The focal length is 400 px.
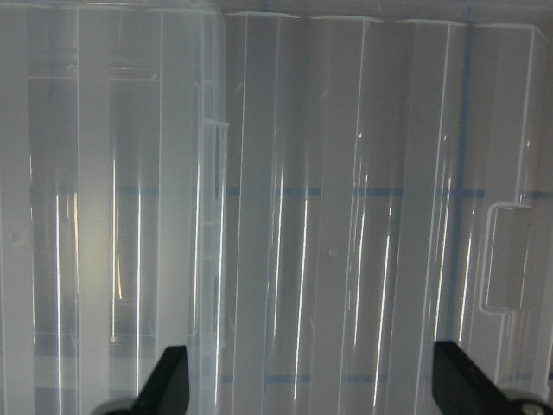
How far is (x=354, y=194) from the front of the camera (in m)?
0.336

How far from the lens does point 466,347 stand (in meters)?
0.346

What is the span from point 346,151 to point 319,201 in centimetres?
4.7

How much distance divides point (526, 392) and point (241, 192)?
0.990 ft

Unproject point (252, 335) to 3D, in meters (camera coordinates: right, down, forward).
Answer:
(-0.022, 0.110, 0.345)

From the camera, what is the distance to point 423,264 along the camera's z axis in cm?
34.2

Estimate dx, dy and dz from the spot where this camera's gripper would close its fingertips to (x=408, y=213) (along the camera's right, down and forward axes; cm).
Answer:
(9.7, -5.2, 17.7)

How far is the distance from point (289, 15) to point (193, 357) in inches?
11.54

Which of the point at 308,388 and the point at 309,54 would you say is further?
the point at 308,388

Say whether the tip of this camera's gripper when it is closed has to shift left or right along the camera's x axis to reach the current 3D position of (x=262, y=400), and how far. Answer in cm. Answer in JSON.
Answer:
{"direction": "left", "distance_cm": 2.6}

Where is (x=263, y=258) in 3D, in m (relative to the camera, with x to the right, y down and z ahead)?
(-0.012, 0.043, 0.339)

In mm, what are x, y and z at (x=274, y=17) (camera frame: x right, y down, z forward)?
(-3, -151, 320)

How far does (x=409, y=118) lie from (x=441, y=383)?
23.9 centimetres

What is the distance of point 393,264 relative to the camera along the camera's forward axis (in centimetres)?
34.2

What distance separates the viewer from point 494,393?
0.364 feet

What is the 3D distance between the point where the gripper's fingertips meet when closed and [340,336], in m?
0.198

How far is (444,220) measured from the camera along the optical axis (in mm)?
338

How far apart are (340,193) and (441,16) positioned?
6.32 inches

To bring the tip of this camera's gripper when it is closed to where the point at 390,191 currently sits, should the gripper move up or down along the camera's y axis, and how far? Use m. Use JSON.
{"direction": "up", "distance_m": 0.071}

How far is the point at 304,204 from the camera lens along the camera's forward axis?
13.23 inches

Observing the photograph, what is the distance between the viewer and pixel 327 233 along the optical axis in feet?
1.112

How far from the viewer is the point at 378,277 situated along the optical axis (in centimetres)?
34.3

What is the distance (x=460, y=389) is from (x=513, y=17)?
308 mm
